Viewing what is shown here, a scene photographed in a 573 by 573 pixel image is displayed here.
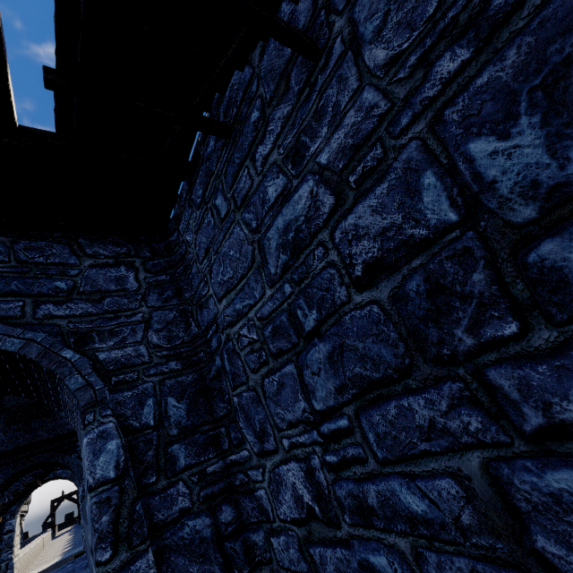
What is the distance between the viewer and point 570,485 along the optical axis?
1.28 m

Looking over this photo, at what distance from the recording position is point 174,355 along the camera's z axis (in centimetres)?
444

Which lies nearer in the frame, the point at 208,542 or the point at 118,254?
the point at 208,542

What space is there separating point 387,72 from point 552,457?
2.30 m

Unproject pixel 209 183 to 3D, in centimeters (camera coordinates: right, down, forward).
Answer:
(-107, -145, 400)

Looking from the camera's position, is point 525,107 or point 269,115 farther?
point 269,115

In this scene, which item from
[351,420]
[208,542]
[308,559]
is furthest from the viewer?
[208,542]

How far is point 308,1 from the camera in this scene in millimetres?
2336

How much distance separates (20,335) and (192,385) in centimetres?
220

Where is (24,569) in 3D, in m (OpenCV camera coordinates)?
(-15.47, 16.74, 16.92)

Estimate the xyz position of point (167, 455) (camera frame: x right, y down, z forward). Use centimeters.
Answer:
(-154, 219, 372)

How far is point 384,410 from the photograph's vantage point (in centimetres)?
201

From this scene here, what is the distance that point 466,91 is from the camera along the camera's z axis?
4.92 feet

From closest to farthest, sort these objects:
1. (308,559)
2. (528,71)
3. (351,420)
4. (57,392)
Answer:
(528,71), (351,420), (308,559), (57,392)

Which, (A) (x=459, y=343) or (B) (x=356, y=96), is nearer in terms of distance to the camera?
(A) (x=459, y=343)

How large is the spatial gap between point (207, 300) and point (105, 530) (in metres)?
2.75

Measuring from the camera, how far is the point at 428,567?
183 cm

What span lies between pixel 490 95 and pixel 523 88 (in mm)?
134

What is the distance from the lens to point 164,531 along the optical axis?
3318mm

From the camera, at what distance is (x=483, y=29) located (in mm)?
1424

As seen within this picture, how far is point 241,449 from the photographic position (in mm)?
3754

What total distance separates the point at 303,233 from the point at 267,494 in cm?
300

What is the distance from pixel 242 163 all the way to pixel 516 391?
10.4ft
